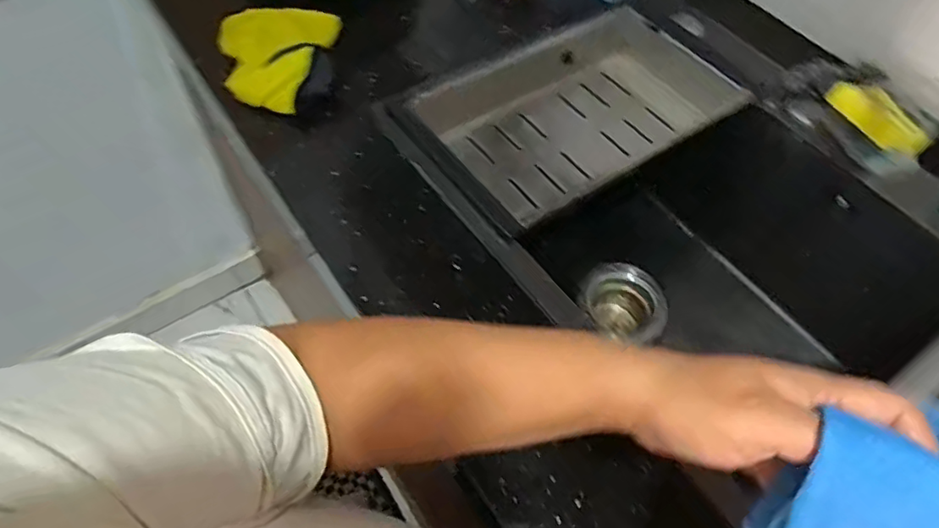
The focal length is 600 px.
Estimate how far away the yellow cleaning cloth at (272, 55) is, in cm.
63.4
